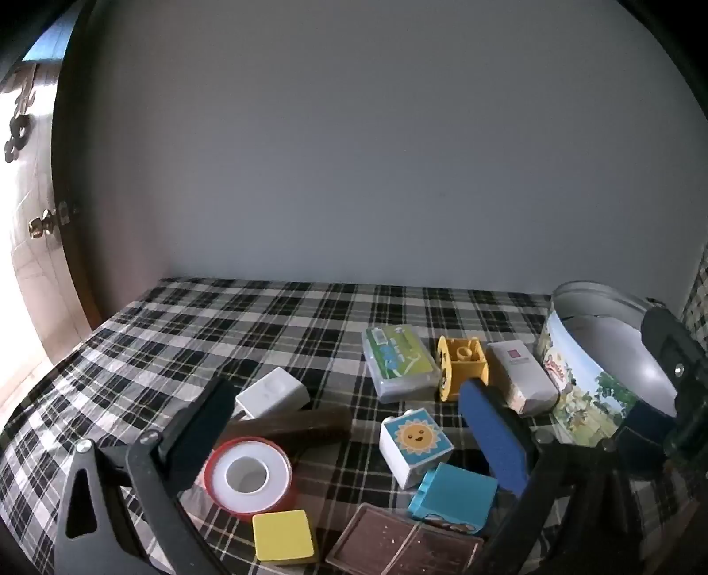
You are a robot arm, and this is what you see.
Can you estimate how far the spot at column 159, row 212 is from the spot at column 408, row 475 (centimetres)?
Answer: 57.1 cm
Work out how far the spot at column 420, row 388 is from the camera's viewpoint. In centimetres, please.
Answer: 21.8 cm
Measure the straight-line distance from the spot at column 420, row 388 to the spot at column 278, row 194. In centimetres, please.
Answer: 32.5 cm
